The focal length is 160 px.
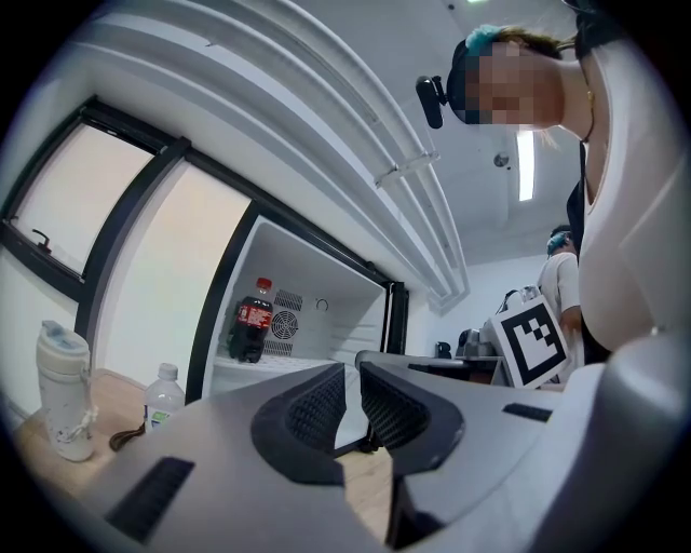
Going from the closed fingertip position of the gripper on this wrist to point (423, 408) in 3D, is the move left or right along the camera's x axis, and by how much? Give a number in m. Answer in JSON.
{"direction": "right", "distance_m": 0.023}

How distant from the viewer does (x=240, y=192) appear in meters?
0.842

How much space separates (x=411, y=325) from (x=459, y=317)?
111.3cm

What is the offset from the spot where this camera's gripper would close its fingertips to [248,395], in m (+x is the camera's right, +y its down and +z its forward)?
(-0.054, 0.002, -0.050)

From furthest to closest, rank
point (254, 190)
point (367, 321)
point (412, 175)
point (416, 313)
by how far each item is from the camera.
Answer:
point (416, 313), point (412, 175), point (254, 190), point (367, 321)

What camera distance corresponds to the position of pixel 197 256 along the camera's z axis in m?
0.643

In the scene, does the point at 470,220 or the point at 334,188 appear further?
the point at 470,220

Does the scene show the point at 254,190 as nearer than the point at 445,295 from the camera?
Yes

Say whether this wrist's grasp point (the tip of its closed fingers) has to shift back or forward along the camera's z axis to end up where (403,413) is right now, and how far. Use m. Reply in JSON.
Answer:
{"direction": "back", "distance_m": 0.048}

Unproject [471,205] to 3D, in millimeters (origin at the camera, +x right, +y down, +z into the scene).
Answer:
(2074, -1200, 2209)

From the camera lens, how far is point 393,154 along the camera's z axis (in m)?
0.838

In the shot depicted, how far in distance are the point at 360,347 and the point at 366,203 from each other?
1.089m

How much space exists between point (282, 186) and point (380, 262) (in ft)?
3.580

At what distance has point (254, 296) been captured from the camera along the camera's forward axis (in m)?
0.294

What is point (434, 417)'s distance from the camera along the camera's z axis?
0.044 m

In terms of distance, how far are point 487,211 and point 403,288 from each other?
3.074 metres

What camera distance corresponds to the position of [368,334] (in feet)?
1.456

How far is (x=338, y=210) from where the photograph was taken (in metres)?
0.994

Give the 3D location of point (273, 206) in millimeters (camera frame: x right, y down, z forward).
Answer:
(-471, -454, 947)

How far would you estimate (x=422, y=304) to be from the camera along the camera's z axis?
1.999 metres

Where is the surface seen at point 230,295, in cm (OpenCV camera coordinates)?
(-16.2, 2.5, 19.8)

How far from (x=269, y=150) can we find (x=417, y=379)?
990 millimetres

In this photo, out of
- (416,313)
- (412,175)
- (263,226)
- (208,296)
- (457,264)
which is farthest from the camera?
(416,313)

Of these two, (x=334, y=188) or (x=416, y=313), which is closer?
(x=334, y=188)

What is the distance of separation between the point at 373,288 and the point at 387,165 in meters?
0.819

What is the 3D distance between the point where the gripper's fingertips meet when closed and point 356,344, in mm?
376

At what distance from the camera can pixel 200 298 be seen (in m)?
0.630
